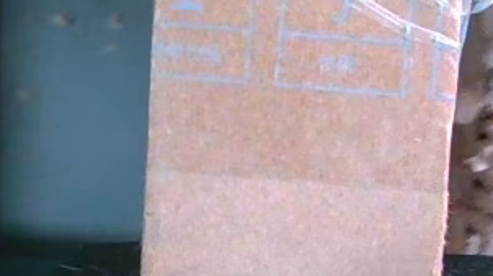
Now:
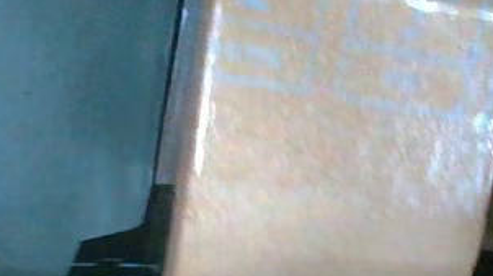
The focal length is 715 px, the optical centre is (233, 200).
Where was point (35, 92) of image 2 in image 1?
hidden
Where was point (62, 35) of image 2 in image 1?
hidden
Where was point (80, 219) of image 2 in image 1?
hidden
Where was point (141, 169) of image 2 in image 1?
hidden
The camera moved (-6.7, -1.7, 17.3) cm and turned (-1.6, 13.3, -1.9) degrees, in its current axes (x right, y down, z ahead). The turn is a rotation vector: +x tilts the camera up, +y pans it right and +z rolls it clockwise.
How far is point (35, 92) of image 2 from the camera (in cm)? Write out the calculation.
Same point in image 1: hidden, so can't triangulate
Estimated depth ≈ 26.4 cm
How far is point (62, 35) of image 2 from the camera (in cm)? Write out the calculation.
Same point in image 1: hidden, so can't triangulate
Estimated depth ≈ 26.0 cm
